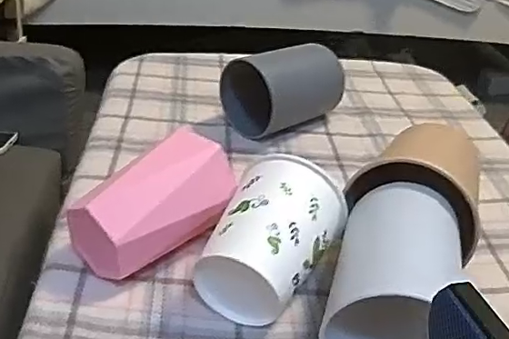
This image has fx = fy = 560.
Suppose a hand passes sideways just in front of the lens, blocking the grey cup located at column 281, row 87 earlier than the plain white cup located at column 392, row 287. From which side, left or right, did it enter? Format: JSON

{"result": "left"}

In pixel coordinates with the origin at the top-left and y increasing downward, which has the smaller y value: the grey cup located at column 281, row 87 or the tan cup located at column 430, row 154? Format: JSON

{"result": "the grey cup"}

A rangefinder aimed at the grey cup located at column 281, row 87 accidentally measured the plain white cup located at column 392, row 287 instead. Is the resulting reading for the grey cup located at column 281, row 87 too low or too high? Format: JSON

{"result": "too low"}

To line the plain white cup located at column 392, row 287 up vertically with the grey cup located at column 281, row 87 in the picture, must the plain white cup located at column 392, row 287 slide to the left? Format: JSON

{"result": "yes"}

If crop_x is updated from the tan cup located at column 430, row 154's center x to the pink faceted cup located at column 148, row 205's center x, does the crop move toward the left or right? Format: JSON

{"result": "left"}

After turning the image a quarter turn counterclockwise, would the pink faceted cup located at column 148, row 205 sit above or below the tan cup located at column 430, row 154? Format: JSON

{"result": "below"}

